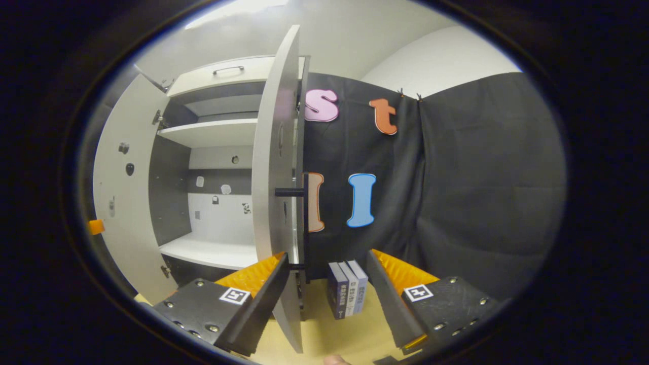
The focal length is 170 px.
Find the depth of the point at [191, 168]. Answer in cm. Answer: 53.9 cm
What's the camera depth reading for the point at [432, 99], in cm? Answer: 76.2 cm
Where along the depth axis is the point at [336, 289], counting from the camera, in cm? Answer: 44.1 cm
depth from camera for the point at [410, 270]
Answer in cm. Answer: 9.5 cm
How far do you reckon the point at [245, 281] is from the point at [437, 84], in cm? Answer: 139.6 cm
